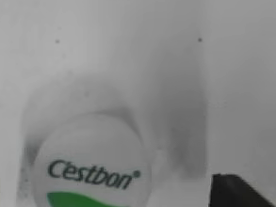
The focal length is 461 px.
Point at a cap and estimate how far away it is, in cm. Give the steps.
Pixel: (89, 175)
Endpoints: (31, 183), (149, 164)
Size in the image = √((149 − 31)² + (183 − 164)²) = 120 px
Real size ≈ 2.9 cm
Distance = focal length × real size ÷ size in the image = 461 × 2.9 ÷ 120 = 11.1 cm
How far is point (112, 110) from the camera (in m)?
0.115
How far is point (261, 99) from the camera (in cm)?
11.4
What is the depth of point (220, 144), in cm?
11.8
